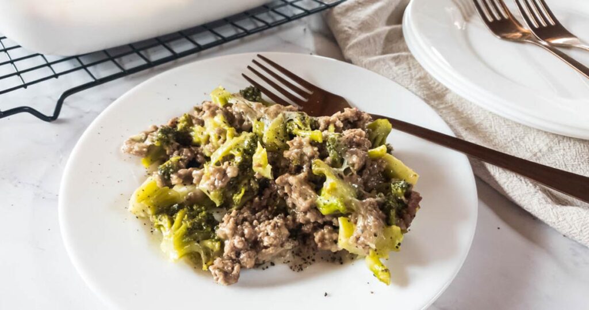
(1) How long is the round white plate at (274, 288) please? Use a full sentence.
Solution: Judging from the image, the round white plate at (274, 288) is about 22 cm long.
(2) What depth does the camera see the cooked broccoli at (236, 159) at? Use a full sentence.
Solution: Measured from the camera, the cooked broccoli at (236, 159) is 37 cm away.
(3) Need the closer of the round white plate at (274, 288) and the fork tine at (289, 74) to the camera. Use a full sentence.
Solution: Comparing the round white plate at (274, 288) and the fork tine at (289, 74), the smaller distance from the camera belongs to the round white plate.
